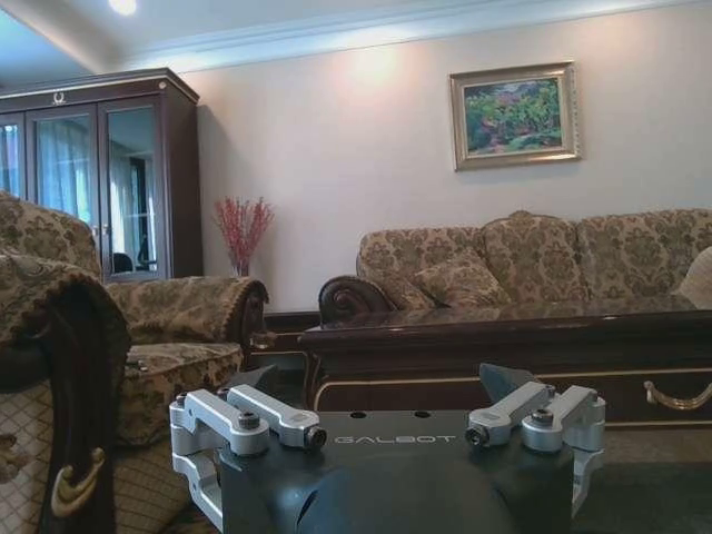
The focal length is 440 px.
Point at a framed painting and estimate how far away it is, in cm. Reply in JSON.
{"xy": [513, 114], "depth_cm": 285.0}
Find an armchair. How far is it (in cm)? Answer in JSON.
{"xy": [97, 356], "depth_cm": 82.6}
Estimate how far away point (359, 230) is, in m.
2.947
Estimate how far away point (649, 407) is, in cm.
77.5
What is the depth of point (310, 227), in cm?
300.1
